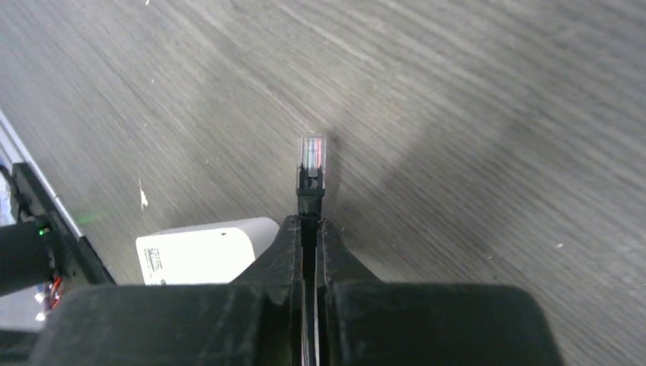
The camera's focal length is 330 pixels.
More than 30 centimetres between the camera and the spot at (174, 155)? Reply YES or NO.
NO.
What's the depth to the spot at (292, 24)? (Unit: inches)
About 5.6 inches.
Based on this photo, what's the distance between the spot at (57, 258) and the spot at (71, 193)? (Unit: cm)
About 6.5 centimetres.
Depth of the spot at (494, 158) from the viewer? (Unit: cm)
About 11.0 centimetres.
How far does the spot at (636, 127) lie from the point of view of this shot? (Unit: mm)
About 90 millimetres.
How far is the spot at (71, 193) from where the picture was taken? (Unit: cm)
About 30.0 centimetres.
